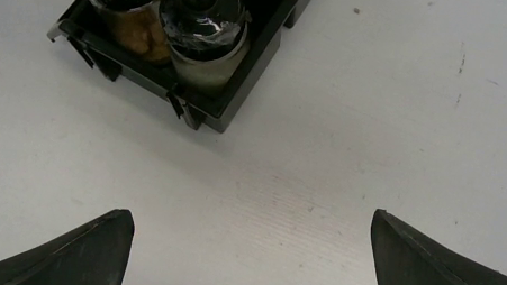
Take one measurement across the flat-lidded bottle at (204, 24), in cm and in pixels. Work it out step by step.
True span ≈ 5.7 cm
Opposite edges: (166, 35), (247, 13)
Apparent span = √((247 - 166)² + (35 - 13)²) = 84 px
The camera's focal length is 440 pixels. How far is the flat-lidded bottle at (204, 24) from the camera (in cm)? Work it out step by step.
Distance = focal length × true span / apparent span = 440 × 5.7 / 84 = 29.9 cm
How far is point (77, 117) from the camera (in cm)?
39.1
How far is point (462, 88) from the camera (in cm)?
40.8
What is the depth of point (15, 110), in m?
0.391
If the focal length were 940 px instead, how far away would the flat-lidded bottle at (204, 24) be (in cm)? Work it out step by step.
Distance = focal length × true span / apparent span = 940 × 5.7 / 84 = 63.8 cm
